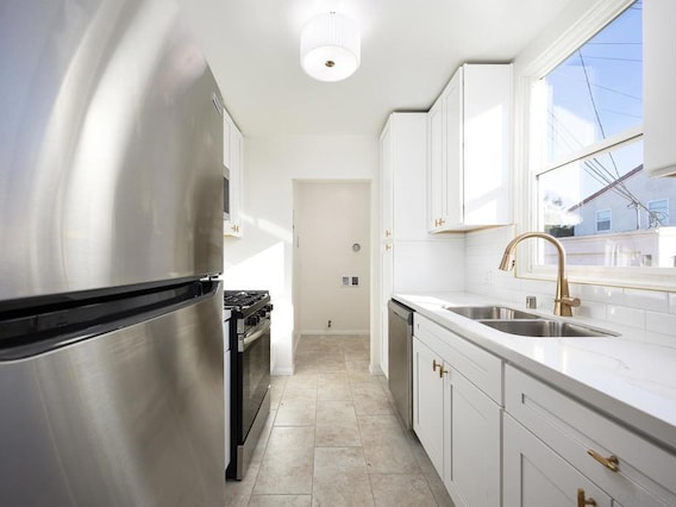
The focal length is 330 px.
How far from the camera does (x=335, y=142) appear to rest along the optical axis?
11.3ft

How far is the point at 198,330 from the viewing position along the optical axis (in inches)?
25.3

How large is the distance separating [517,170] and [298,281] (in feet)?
9.70

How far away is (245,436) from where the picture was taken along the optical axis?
175cm

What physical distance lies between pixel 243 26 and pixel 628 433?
7.40 ft

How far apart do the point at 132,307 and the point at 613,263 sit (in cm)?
183

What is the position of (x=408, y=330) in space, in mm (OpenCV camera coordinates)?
(452, 496, 2129)

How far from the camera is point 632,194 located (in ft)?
4.69

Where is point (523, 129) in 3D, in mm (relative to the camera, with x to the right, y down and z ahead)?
(1165, -787, 2113)

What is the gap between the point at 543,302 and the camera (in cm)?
184

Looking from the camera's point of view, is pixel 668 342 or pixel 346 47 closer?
pixel 668 342

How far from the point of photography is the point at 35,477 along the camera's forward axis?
30 centimetres

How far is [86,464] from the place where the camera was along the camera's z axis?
35 centimetres

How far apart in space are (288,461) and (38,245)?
2024mm

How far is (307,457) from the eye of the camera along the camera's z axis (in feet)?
6.38

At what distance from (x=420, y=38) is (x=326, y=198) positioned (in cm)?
322

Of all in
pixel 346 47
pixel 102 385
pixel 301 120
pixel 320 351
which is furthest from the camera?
pixel 320 351

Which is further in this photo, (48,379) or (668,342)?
(668,342)

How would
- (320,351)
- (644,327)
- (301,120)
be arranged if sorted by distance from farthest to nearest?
(320,351) → (301,120) → (644,327)

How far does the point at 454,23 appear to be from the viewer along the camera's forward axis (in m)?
1.80

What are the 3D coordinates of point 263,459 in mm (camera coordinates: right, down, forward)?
(-443, 1217, 1910)

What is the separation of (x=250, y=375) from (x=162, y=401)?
1.45 m

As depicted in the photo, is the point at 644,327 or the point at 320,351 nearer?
the point at 644,327
